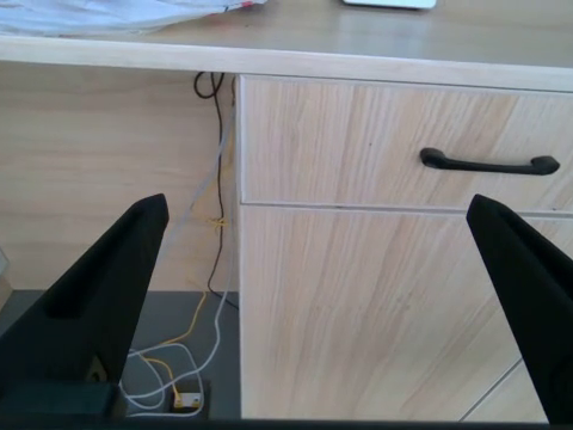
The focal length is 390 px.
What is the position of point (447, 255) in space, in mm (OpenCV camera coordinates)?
(180, 45, 448)

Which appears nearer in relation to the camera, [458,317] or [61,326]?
[61,326]

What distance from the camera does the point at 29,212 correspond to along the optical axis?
1.046 meters

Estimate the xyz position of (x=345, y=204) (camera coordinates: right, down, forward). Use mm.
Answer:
(57, -10, 390)

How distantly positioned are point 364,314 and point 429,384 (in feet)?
0.860

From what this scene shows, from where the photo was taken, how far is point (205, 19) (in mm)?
325

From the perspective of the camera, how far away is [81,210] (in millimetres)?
1047

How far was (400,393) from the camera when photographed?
0.704 meters

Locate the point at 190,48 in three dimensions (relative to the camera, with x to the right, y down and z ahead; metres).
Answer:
(-0.067, -0.116, 0.283)

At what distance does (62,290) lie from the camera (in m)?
0.087

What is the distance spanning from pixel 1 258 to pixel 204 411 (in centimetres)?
70.5

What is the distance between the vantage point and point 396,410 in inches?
29.77

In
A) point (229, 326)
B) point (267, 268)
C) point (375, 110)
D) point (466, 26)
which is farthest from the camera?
point (229, 326)

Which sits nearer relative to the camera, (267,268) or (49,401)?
(49,401)

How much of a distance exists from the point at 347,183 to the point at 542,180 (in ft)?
0.615

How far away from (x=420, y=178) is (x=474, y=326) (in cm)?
30.0

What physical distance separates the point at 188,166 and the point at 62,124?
277 millimetres

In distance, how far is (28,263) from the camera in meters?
1.177

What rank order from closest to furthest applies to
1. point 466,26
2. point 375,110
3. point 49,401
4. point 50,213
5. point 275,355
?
1. point 49,401
2. point 375,110
3. point 466,26
4. point 275,355
5. point 50,213

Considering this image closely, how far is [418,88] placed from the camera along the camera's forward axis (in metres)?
0.311

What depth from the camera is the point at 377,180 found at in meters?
0.371

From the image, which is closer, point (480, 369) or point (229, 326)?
point (480, 369)

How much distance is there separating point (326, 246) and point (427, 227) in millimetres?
107
